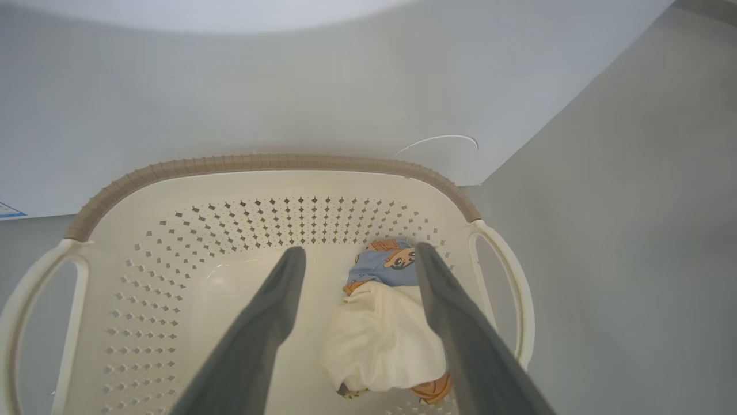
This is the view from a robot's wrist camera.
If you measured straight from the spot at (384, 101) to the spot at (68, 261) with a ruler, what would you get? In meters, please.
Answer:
0.239m.
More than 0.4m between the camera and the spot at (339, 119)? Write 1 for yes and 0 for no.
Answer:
0
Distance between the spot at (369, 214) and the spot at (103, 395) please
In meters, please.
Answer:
0.242m.
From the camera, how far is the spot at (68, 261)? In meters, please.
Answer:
0.170m.
